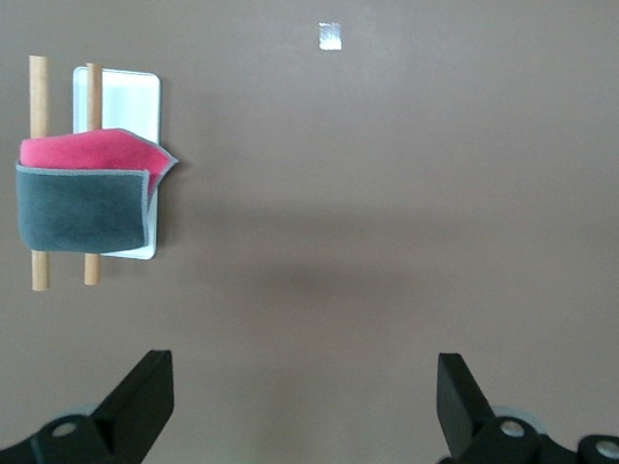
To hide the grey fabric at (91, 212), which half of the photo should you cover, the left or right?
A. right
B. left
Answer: B
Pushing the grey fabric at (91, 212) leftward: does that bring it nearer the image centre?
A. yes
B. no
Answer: B
